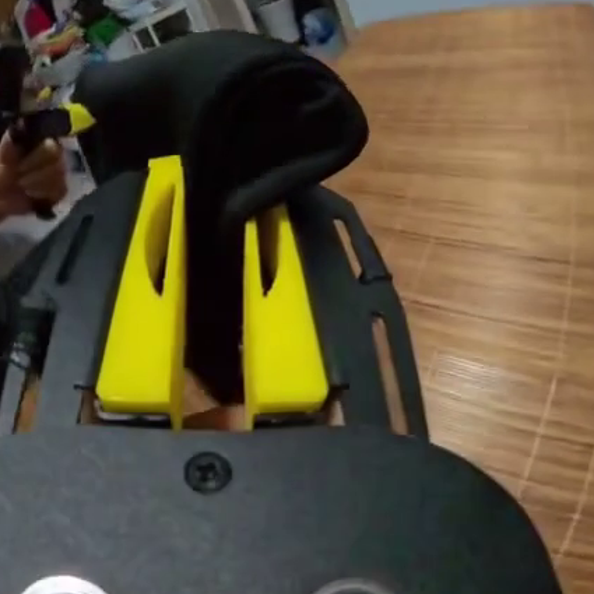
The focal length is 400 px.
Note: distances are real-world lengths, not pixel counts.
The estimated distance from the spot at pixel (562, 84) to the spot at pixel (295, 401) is 905 millimeters.
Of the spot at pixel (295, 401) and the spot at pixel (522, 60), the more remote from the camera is the spot at pixel (522, 60).
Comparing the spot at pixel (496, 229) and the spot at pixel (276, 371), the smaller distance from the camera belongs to the spot at pixel (276, 371).
